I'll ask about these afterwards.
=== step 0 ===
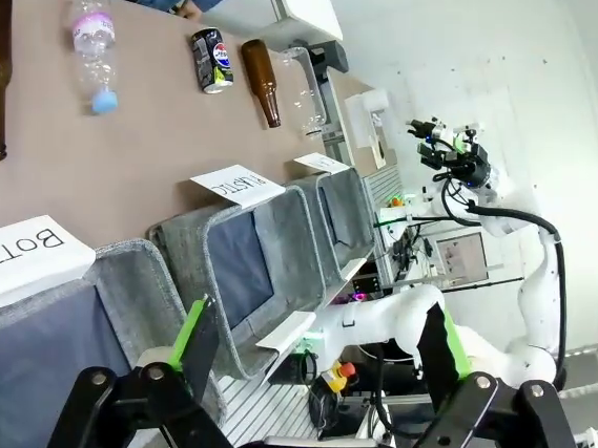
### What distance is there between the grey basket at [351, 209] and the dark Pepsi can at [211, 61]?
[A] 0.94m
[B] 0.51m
B

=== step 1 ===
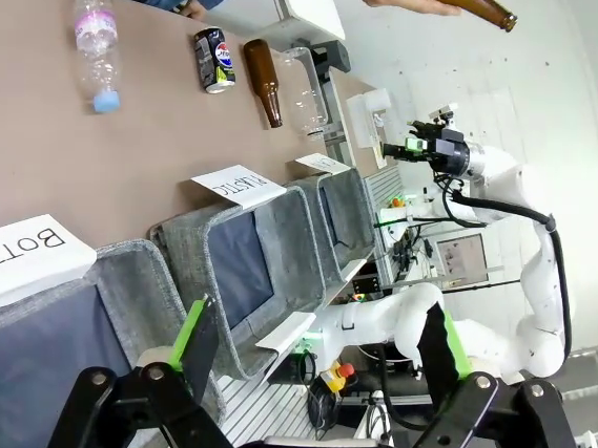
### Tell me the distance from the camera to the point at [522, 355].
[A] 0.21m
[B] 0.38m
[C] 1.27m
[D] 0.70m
D

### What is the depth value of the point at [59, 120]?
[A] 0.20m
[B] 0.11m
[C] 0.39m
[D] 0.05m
C

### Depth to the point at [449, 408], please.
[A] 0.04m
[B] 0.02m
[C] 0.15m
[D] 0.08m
D

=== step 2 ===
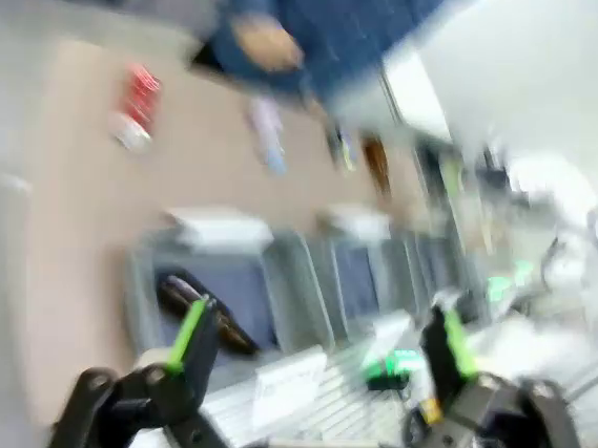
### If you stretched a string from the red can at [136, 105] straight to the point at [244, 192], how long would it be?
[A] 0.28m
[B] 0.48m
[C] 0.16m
A

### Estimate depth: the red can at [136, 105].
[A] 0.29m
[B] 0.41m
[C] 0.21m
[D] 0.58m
D

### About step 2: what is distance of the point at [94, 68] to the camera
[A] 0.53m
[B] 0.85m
A

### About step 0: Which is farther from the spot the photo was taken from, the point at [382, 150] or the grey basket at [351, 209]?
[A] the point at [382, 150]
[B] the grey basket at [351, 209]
A

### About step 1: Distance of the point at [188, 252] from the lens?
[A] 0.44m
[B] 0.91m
A

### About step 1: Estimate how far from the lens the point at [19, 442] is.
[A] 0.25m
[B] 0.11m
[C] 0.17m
A

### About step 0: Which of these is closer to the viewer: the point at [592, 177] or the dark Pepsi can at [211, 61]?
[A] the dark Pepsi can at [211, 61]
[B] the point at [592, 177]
A

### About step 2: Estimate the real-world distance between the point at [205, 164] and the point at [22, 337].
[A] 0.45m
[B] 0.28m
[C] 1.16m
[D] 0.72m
A

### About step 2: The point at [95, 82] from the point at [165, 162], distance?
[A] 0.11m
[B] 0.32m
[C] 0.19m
C

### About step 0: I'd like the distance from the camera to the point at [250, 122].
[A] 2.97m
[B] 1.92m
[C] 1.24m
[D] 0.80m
D

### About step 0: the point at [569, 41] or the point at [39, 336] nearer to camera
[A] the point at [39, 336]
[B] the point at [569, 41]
A

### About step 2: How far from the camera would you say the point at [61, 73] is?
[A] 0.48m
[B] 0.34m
A

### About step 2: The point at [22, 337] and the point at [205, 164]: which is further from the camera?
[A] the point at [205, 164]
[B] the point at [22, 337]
A

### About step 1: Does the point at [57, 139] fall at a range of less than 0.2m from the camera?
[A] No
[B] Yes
A

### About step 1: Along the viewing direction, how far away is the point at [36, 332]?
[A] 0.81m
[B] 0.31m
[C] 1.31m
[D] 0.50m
B

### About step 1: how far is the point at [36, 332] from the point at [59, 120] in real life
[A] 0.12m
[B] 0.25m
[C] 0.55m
B

